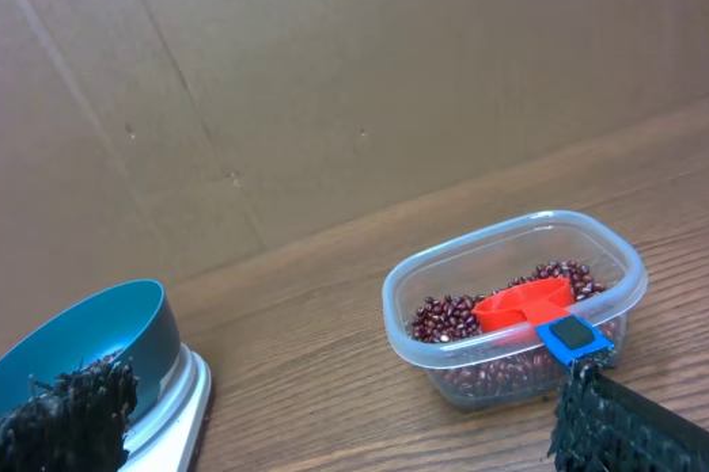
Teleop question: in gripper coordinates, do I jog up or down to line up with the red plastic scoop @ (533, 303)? down
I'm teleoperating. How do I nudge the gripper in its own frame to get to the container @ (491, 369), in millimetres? 82 millimetres to the right, then 111 millimetres down, then 127 millimetres forward
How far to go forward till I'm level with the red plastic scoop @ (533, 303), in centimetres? 14.7 centimetres
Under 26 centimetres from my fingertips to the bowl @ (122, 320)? no
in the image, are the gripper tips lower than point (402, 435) no
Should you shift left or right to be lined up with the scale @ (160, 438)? left
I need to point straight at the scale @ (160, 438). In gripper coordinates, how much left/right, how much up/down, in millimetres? 148 millimetres to the left, then 221 millimetres down
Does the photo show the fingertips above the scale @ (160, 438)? yes
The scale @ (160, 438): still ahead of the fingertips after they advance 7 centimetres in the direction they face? yes
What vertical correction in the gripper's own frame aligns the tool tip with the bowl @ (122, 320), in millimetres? 198 millimetres down
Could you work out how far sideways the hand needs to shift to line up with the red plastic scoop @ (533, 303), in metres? 0.108 metres to the right
